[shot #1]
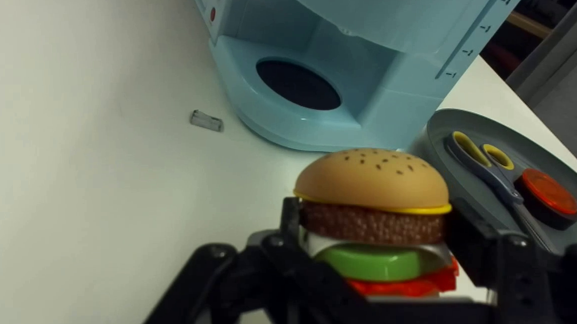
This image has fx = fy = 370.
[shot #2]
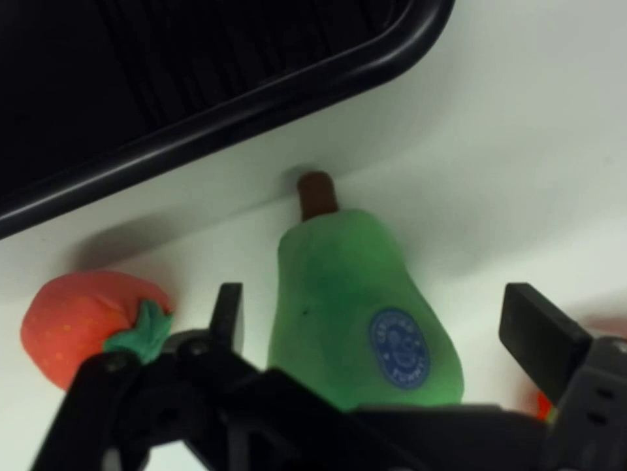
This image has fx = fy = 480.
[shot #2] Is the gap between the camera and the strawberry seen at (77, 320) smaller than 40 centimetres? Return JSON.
{"estimate": true}
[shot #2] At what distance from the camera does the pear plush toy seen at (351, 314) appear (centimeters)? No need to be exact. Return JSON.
{"estimate_cm": 14}
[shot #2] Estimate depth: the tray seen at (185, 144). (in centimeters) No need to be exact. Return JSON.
{"estimate_cm": 16}
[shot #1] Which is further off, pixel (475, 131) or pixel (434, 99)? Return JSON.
{"estimate": "pixel (475, 131)"}
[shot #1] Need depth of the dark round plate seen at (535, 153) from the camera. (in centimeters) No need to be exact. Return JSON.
{"estimate_cm": 47}
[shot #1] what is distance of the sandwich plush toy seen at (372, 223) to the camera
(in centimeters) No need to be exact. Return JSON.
{"estimate_cm": 13}
